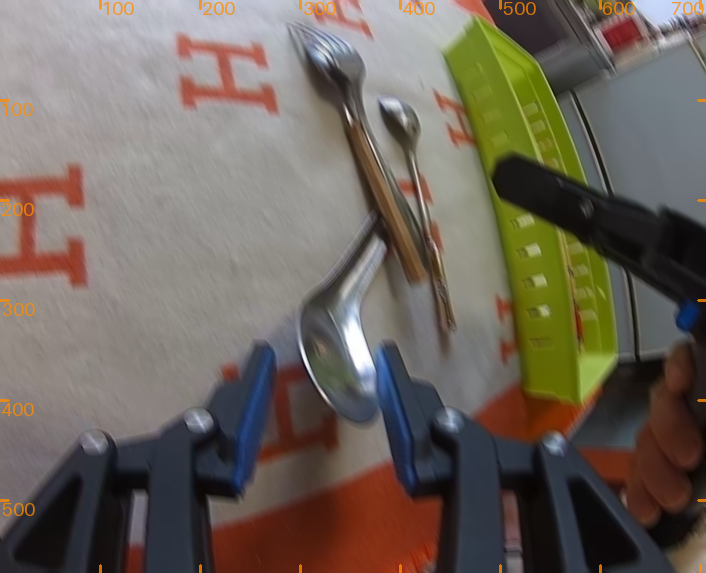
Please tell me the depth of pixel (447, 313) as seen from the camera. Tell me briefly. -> Measured from the camera, pixel (447, 313) is 186 millimeters away.
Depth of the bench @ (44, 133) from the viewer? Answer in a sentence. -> In this image, the depth of the bench @ (44, 133) is roughly 88 millimeters.
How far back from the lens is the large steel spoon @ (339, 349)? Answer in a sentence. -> From where the picture was taken, the large steel spoon @ (339, 349) is about 138 millimeters away.
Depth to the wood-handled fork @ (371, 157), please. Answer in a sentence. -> Looking through the camera, the wood-handled fork @ (371, 157) is about 168 millimeters away.
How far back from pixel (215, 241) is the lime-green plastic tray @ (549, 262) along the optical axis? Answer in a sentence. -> Behind pixel (215, 241), at a greater camera distance, sits the lime-green plastic tray @ (549, 262), by 79 millimeters.
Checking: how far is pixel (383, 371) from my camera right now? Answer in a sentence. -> Relative to the camera, pixel (383, 371) sits at a depth of 108 millimeters.
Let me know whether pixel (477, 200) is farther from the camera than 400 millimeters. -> No.
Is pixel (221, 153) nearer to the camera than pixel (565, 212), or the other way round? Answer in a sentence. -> For pixel (565, 212) versus pixel (221, 153), closer to the camera is pixel (565, 212).
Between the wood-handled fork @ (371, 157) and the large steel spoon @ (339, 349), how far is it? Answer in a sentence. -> A straight line from the large steel spoon @ (339, 349) to the wood-handled fork @ (371, 157) would be 93 millimeters long.
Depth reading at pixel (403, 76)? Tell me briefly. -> Pixel (403, 76) has a depth from the camera of 210 millimeters.
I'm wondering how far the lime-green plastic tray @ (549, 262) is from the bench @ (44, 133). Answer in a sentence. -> The bench @ (44, 133) and the lime-green plastic tray @ (549, 262) sit about 273 millimeters from each other.
